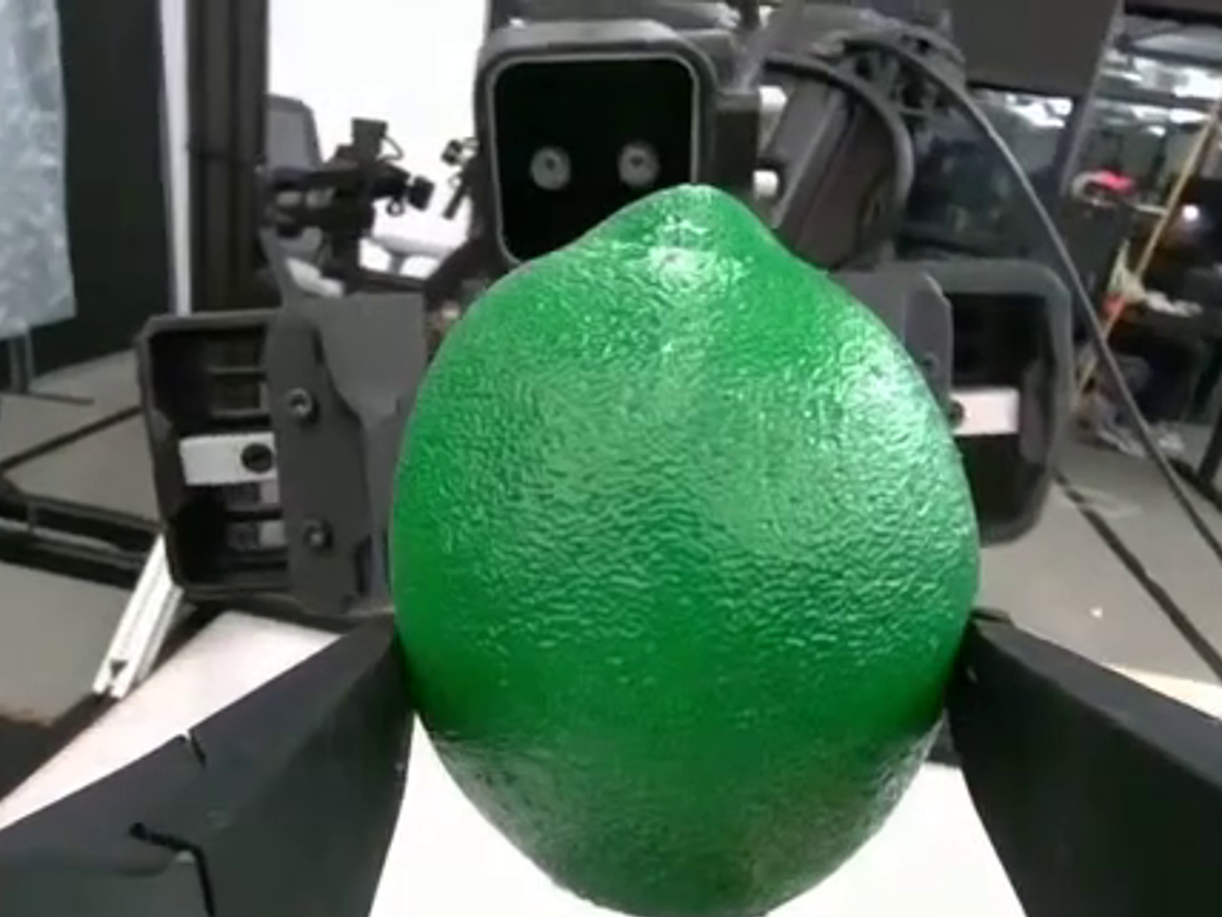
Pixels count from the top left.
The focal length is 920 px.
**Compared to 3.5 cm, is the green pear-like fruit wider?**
Yes

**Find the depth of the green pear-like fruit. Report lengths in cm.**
Roughly 8.9 cm

